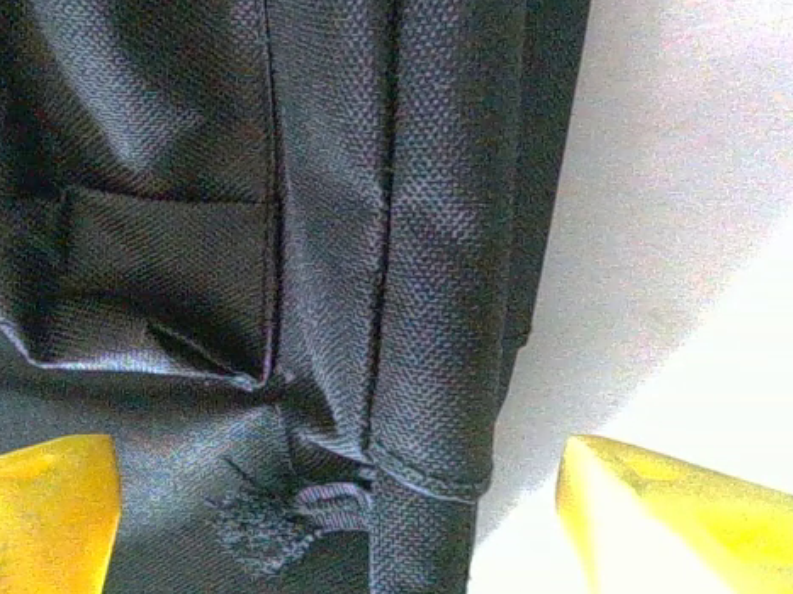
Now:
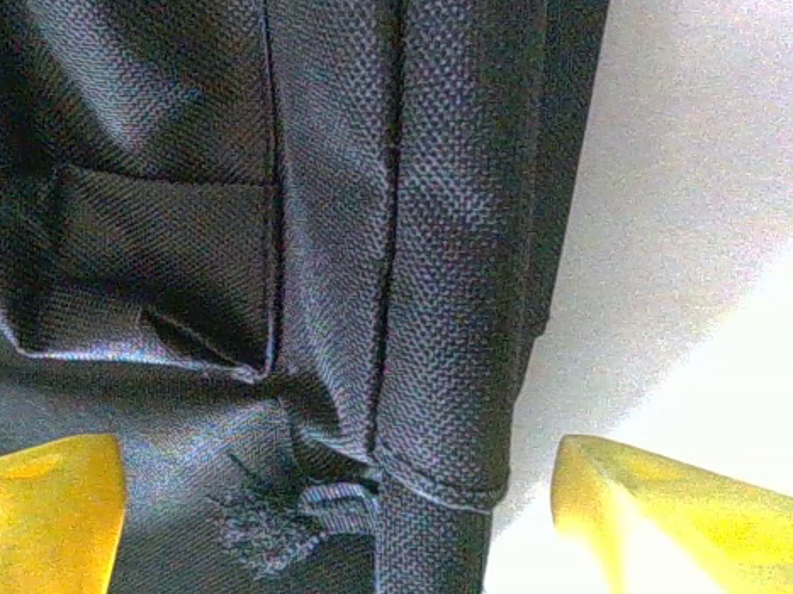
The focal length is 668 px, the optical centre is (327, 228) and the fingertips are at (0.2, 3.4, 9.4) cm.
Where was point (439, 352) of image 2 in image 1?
[428, 355]
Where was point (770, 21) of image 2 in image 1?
[733, 57]
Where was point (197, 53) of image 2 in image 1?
[205, 82]
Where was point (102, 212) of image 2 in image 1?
[109, 231]
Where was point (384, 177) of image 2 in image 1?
[379, 196]
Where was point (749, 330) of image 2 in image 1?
[722, 336]
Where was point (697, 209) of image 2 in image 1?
[670, 226]
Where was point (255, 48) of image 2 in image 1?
[258, 78]
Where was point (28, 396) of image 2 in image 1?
[33, 403]
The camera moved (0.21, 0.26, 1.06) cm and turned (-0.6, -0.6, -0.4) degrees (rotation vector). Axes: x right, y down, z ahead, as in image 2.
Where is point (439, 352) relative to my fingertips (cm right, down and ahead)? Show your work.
In image 1: (428, 355)
Lens distortion: small
Corrected for the turn = (428, 355) rotated by (0.6, 0.6, 0.4) degrees = (434, 349)
Disparity in x = 434 - 439 = -5 px, too small to triangulate
Depth by eye ≈ 9.5 cm
Right of the camera = (x - centre x) * depth / focal length = (439 - 327) * 9.5 / 668 = 1.6 cm
Down from the camera = (y - centre y) * depth / focal length = (352 - 228) * 9.5 / 668 = 1.8 cm
Offset = (right, down, depth) - fingertips = (1.6, 1.8, 9.5) - (0.2, 3.4, 9.4) = (1.4, -1.6, 0.1) cm
Is that point where the fingertips would close? maybe
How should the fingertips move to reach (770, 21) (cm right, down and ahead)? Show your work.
In image 1: (733, 57)
Lens distortion: small
Corrected for the turn = (733, 57) rotated by (0.6, 0.6, 0.4) degrees = (745, 51)
Disparity in y = 51 - 21 = 30 px
Pixels from centre = 51 - 228 = -177 px
Depth = (focal length * move down - pixels from centre * move ahead) / disparity = (668 * 0.26 - (-177) * 1.06) / 30 = (173.68 - (-187.62)) / 30 = 361.3 / 30 = 12.0 cm
Right of the camera = (x - centre x) * depth / focal length = (770 - 327) * 12.0 / 668 = 8.0 cm
Down from the camera = (y - centre y) * depth / focal length = (21 - 228) * 12.0 / 668 = -3.7 cm
Offset = (right, down, depth) - fingertips = (8.0, -3.7, 12.0) - (0.2, 3.4, 9.4) = (7.8, -7.1, 2.6) cm
Is that point where the fingertips would close? no
